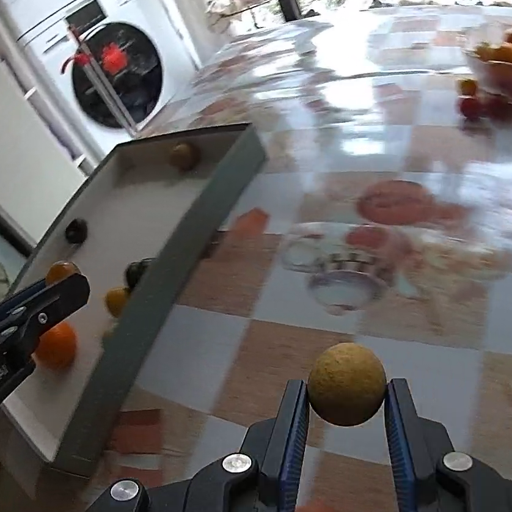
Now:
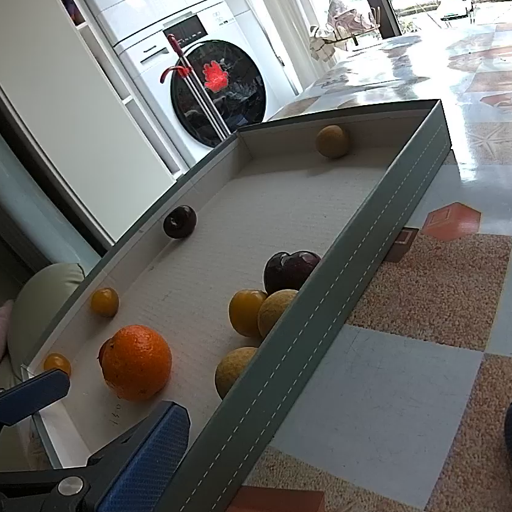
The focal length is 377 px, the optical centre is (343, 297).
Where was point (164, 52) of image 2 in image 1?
[65, 40]
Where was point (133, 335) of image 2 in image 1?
hidden
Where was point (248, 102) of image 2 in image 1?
[147, 77]
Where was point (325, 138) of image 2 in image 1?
[177, 155]
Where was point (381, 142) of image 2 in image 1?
[215, 157]
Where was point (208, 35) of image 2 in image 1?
[107, 18]
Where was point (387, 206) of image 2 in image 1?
[199, 220]
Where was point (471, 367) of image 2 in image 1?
[241, 328]
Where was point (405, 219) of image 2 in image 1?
[219, 224]
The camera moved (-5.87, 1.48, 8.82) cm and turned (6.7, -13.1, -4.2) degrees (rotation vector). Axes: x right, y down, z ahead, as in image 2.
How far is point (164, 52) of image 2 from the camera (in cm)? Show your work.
In image 1: (65, 40)
Lens distortion: too large to triangulate
Estimated depth: about 105.8 cm
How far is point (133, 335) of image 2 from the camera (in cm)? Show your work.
In image 1: hidden, so can't triangulate
Estimated depth: about 16.0 cm
